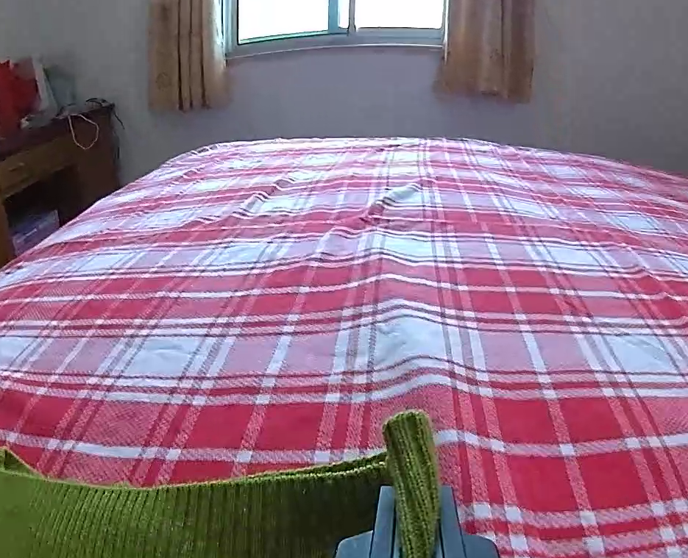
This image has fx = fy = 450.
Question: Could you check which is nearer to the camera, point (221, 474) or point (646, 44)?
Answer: point (221, 474)

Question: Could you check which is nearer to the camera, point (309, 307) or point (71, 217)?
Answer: point (309, 307)

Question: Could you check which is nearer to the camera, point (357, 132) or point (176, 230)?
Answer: point (176, 230)

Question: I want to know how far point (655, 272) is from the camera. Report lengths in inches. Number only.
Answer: 14.8

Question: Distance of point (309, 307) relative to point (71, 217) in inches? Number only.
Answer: 79.1

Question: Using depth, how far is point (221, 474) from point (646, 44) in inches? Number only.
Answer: 86.9

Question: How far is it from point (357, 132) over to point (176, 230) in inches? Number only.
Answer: 62.3

